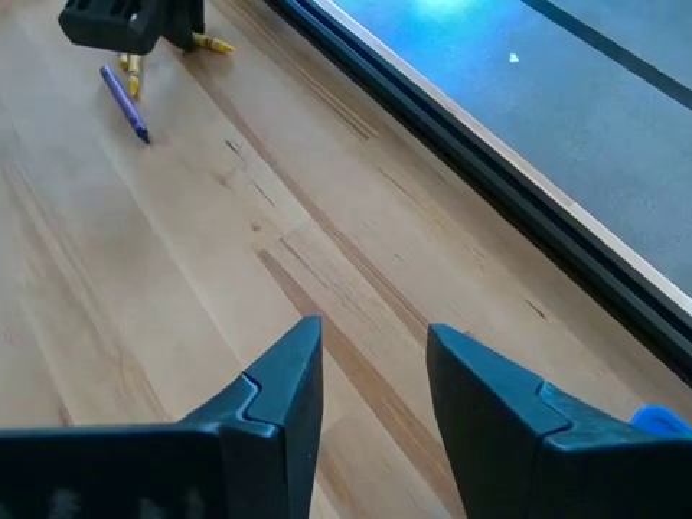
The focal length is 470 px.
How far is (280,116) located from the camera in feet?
1.14

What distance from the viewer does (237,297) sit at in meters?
0.28

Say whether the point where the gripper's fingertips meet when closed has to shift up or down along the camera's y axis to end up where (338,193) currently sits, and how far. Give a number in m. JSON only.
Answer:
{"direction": "up", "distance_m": 0.062}

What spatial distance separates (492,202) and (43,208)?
303 millimetres

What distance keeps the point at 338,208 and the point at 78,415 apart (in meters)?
0.19

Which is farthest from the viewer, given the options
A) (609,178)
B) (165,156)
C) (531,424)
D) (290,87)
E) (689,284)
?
(609,178)

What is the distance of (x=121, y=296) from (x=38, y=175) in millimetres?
127

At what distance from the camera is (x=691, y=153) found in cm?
137.8

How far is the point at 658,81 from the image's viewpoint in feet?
4.97

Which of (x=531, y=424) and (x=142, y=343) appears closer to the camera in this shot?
(x=531, y=424)

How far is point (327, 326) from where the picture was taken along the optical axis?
271 mm

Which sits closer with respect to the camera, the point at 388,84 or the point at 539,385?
the point at 539,385

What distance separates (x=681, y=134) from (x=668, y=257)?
0.45 meters

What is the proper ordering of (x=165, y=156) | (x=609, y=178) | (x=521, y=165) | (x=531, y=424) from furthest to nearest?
(x=609, y=178) → (x=165, y=156) → (x=521, y=165) → (x=531, y=424)

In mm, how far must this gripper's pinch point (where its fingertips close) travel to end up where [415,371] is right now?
156

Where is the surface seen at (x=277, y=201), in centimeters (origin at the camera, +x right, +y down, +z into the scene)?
(-4.6, -3.9, 31.2)

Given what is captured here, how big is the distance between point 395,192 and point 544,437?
0.855ft

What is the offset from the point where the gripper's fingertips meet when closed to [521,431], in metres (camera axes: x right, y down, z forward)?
(0.014, 0.005, -0.046)

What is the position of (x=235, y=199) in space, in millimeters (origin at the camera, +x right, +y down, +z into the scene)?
(-74, -40, 315)

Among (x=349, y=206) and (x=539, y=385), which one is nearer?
(x=539, y=385)

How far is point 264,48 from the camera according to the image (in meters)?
0.38

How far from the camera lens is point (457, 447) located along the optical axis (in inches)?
3.42

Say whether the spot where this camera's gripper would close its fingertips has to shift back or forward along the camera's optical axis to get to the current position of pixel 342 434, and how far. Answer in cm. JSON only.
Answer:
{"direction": "forward", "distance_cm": 13.4}

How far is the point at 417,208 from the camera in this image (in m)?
0.30

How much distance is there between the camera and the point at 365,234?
11.72 inches

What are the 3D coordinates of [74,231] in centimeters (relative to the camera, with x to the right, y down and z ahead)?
(-18.1, -1.9, 30.9)

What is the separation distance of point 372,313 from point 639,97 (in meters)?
1.62
